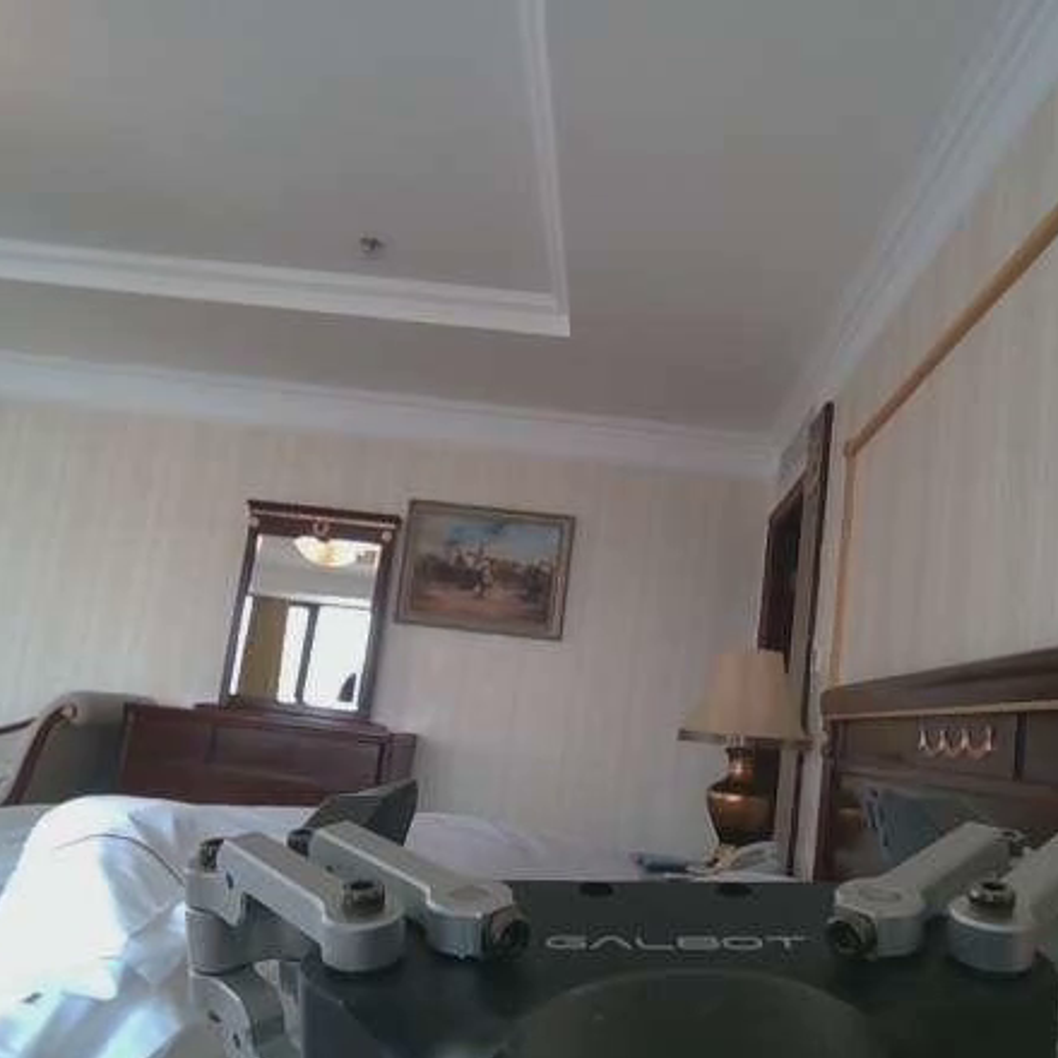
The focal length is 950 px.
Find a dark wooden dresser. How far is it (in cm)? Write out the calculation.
Pixel: (232, 756)
Edge pixels: (122, 749), (413, 763)
Span in pixels = √((413 - 122)² + (763 - 749)²) = 291 px
True span ≈ 117.7 cm
Distance from the camera = focal length · true span / span in pixels = 950 · 117.7 / 291 = 384.2 cm
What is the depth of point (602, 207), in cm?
271.9
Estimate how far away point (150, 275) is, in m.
3.598
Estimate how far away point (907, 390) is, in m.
2.403
